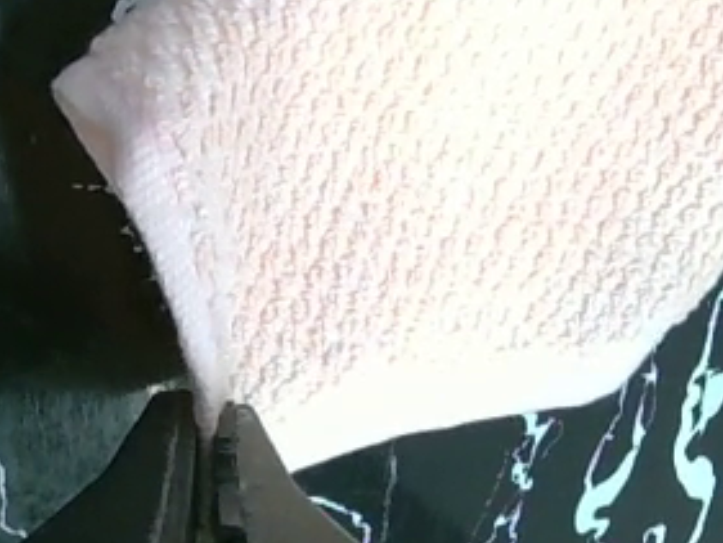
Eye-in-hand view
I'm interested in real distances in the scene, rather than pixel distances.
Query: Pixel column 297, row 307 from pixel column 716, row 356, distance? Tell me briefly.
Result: My estimate is 17.1 centimetres.
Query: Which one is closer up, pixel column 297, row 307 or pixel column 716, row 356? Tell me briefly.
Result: Pixel column 297, row 307 is the nearer one.
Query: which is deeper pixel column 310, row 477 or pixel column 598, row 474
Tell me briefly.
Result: I'd go with pixel column 598, row 474.
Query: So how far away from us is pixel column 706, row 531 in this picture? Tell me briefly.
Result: About 31.6 centimetres from the camera.
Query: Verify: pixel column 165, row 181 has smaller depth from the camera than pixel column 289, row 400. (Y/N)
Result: Y
